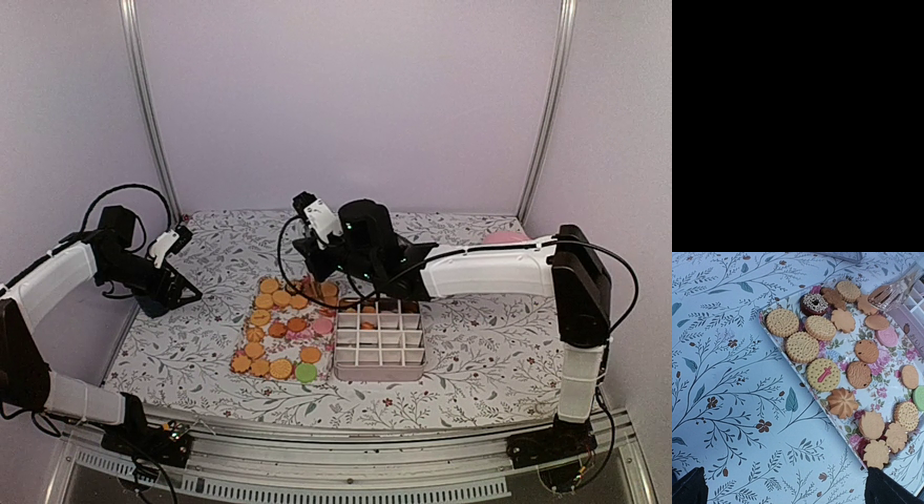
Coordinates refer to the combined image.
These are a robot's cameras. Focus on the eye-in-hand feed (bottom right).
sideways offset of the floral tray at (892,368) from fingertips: 17.6 cm right
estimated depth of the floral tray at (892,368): 28.2 cm
